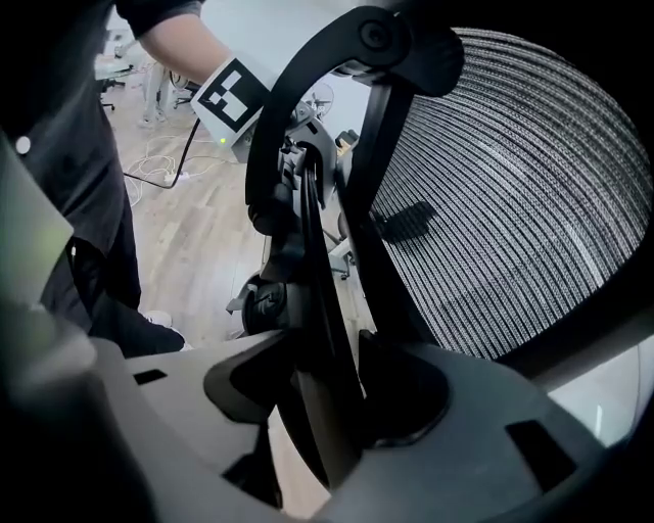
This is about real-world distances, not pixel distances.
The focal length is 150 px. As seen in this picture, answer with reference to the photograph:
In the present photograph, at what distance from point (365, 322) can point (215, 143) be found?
2581 millimetres

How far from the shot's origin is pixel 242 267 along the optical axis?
95.4 cm

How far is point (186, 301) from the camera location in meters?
0.645

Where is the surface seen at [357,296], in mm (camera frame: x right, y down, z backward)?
(296, 391, -1547)

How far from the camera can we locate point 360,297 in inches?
61.68

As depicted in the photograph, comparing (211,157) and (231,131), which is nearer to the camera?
(231,131)

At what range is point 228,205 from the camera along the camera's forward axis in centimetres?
109.1

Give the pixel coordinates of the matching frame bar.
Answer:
(315,256)

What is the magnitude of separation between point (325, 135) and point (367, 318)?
1.581m

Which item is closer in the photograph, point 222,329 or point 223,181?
point 222,329

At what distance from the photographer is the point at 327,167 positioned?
0.173m

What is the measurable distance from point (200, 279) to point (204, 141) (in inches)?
65.14

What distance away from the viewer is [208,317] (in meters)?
0.690

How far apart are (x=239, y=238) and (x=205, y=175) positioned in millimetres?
748

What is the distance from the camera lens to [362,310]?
1.497m

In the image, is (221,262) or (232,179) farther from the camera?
(232,179)

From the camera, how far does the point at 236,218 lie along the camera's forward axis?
109.0 cm

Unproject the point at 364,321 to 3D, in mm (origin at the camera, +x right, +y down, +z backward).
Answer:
(353, 616, -1437)
